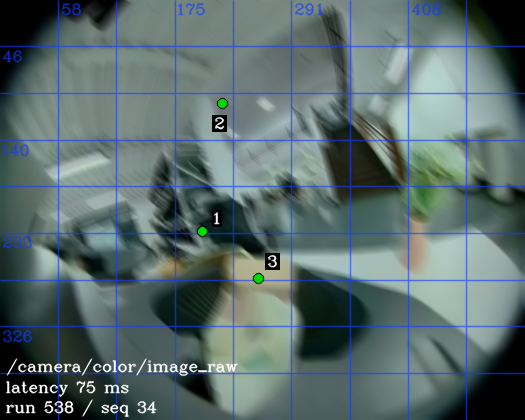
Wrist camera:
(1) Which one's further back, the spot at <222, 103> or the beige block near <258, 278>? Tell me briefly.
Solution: The spot at <222, 103>, I'd say.
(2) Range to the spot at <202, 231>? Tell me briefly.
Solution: 1.62 metres or so.
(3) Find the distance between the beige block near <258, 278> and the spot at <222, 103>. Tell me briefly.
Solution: Estimated: 6.43 metres.
